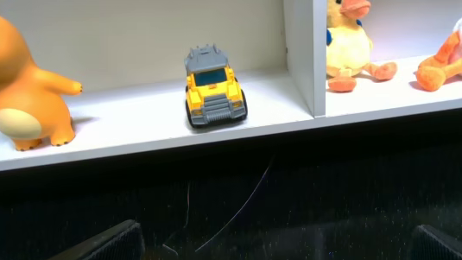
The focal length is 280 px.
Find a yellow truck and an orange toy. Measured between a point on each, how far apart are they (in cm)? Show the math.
Yellow truck: at (215, 88), depth: about 28.9 cm
Orange toy: at (24, 95), depth: about 27.5 cm
Gap in the image plane: about 18.8 cm
Depth gap = 28.9 - 27.5 = 1.4 cm
Distance = sqrt(gap in the image plane^2 + depth gap^2) = sqrt(18.8^2 + 1.4^2) = 18.9 cm
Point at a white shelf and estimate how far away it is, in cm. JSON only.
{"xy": [127, 125], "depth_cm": 33.0}
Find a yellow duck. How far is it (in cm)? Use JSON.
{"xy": [351, 47], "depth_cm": 34.1}
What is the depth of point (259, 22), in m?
0.42
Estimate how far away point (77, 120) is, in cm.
36.1
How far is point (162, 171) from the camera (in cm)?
42.7
